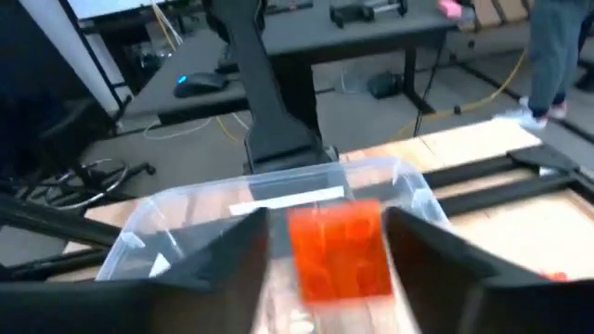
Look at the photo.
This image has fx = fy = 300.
the small orange four-stud plastic block near x=337, y=241 less than 3.3 cm from the end effector fingertips
(Y/N) Answer: Y
